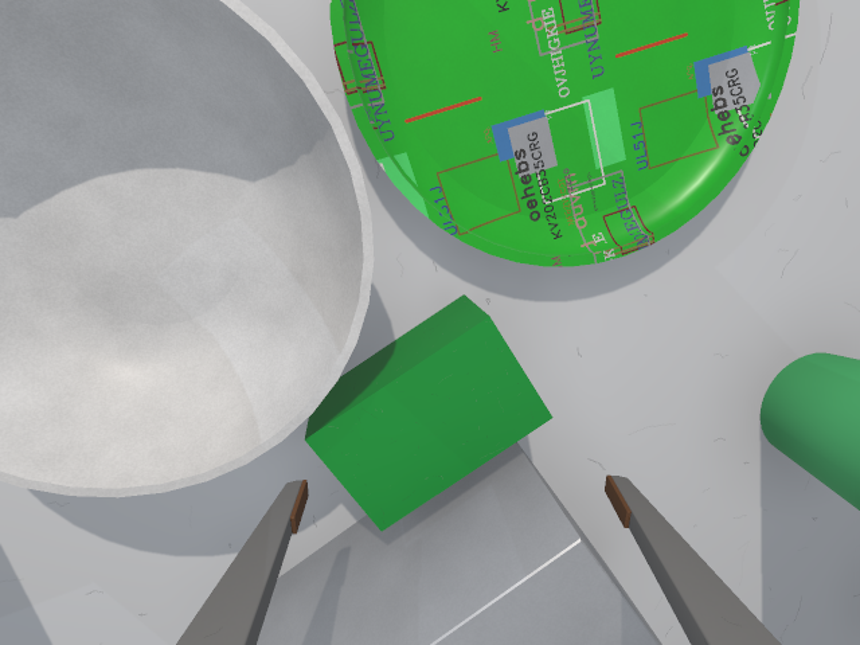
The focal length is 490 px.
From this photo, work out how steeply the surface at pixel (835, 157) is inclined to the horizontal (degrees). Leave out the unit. 0
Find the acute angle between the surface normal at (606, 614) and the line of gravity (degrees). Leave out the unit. 0
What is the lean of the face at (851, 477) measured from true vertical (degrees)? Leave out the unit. 7
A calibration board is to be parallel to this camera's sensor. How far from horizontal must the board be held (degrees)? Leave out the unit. 17
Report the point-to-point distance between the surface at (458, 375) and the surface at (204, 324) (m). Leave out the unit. 0.09
